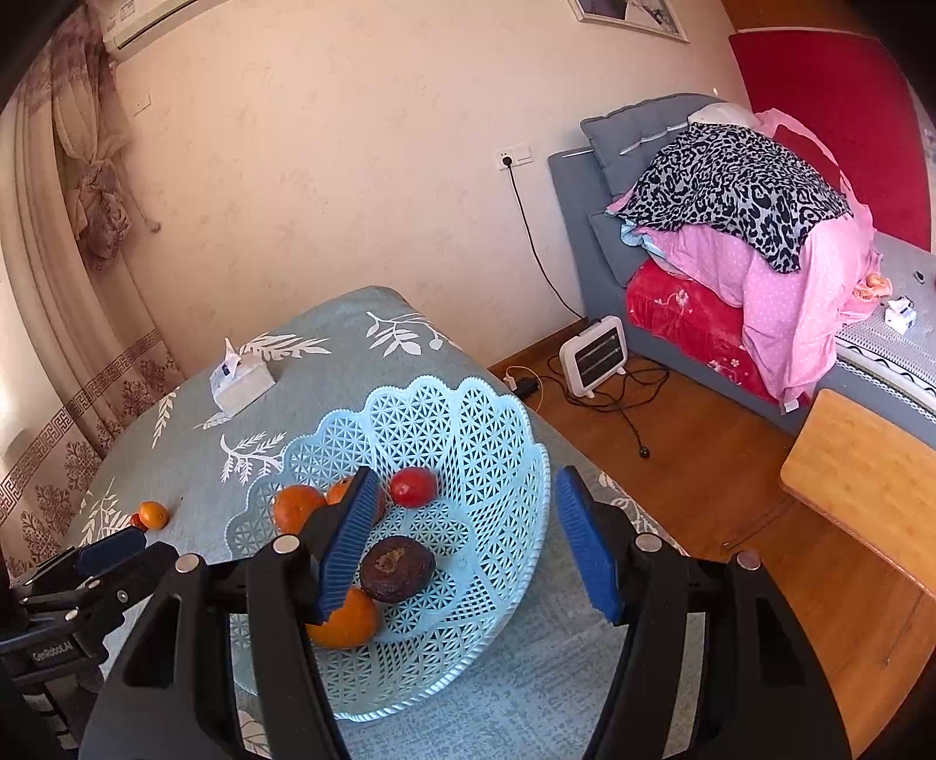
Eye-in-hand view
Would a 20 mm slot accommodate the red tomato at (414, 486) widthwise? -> no
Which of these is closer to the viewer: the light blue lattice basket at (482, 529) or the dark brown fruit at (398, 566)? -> The dark brown fruit is closest.
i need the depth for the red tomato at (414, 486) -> Somewhere near 217 mm.
